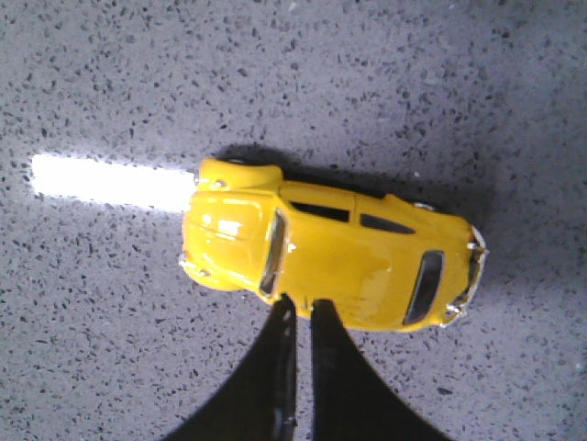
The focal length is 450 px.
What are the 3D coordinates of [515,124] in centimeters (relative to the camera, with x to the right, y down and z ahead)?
(7.4, -2.9, 15.2)

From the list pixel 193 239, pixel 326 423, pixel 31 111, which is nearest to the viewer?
pixel 326 423

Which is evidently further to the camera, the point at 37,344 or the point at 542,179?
the point at 37,344

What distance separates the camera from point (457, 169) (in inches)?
6.19

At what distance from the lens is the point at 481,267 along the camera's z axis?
0.487ft

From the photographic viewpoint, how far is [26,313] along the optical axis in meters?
0.185

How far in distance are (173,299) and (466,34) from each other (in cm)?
14.2

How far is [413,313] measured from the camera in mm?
137

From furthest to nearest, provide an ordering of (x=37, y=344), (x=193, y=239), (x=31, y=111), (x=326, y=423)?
(x=37, y=344) > (x=31, y=111) > (x=193, y=239) > (x=326, y=423)

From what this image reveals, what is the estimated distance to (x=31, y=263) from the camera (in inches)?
7.06

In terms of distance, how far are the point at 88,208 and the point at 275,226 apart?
8.2cm

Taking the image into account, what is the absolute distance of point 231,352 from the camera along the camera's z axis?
18.1 centimetres

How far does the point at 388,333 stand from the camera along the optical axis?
174 millimetres

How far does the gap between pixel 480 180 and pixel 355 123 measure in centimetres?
4.8

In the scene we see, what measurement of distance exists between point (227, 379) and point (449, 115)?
4.58 inches

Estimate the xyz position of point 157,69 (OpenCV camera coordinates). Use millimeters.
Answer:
(-49, -49, 158)

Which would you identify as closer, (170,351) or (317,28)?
(317,28)

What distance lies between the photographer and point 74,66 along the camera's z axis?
0.526 feet

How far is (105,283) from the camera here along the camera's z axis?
17.9cm

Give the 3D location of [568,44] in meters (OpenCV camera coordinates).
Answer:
(0.087, -0.053, 0.146)

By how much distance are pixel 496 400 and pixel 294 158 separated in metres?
0.122

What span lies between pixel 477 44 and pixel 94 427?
213mm

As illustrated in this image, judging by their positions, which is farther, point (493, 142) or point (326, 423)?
point (493, 142)
